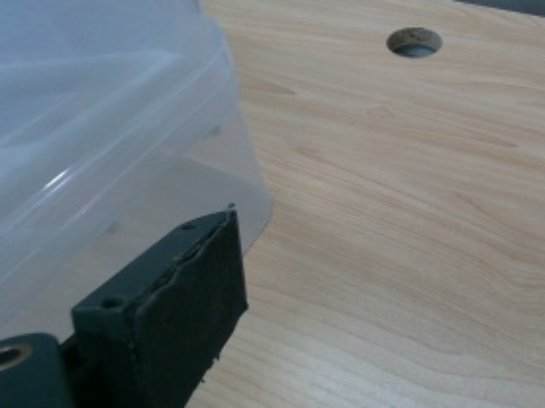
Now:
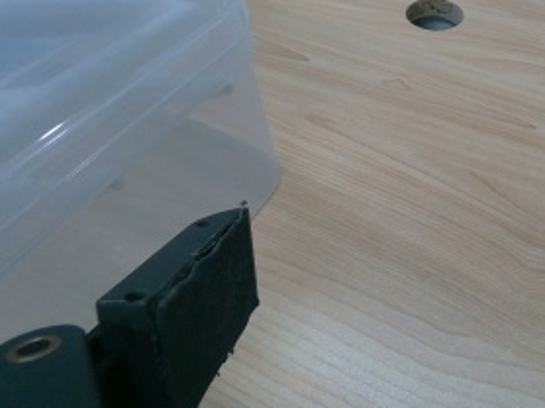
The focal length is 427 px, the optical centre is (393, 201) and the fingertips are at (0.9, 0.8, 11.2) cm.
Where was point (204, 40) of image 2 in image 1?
[192, 86]
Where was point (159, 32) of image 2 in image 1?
[150, 83]
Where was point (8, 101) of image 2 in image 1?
[9, 157]
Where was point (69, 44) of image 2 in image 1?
[66, 100]
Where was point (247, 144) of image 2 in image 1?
[238, 179]
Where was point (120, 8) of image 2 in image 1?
[113, 64]
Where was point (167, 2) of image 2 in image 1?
[156, 56]
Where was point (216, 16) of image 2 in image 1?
[202, 64]
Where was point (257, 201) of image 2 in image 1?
[250, 232]
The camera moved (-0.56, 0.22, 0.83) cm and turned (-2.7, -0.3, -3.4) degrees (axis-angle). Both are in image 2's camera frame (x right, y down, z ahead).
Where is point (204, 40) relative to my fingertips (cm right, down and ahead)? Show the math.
In image 1: (192, 86)
Lens distortion: small
Without the rotation = (192, 86) rotated by (2.7, 0.3, 3.4) degrees = (200, 53)
Parallax in y = 53 - 40 = 13 px
Pixels from centre = 53 - 201 = -148 px
Depth = (focal length · move down - pixels from centre · move ahead) / parallax = (427 · 0.22 - (-148) · 0.83) / 13 = (93.94 - (-122.84)) / 13 = 216.78 / 13 = 16.7 cm
Right of the camera = (x - centre x) · depth / focal length = (204 - 393) · 16.7 / 427 = -7.4 cm
Down from the camera = (y - centre y) · depth / focal length = (40 - 201) · 16.7 / 427 = -6.3 cm
Offset = (right, down, depth) - fingertips = (-7.4, -6.3, 16.7) - (0.9, 0.8, 11.2) = (-8.3, -7.1, 5.5) cm
Between the fingers? no
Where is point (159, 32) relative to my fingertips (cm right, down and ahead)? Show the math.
In image 1: (150, 83)
Lens distortion: small
Without the rotation = (150, 83) rotated by (2.7, 0.3, 3.4) degrees = (157, 47)
Parallax in y = 47 - 32 = 15 px
Pixels from centre = 47 - 201 = -154 px
Depth = (focal length · move down - pixels from centre · move ahead) / parallax = (427 · 0.22 - (-154) · 0.83) / 15 = (93.94 - (-127.82)) / 15 = 221.76 / 15 = 14.8 cm
Right of the camera = (x - centre x) · depth / focal length = (159 - 393) · 14.8 / 427 = -8.1 cm
Down from the camera = (y - centre y) · depth / focal length = (32 - 201) · 14.8 / 427 = -5.9 cm
Offset = (right, down, depth) - fingertips = (-8.1, -5.9, 14.8) - (0.9, 0.8, 11.2) = (-9.0, -6.7, 3.6) cm
Between the fingers? no
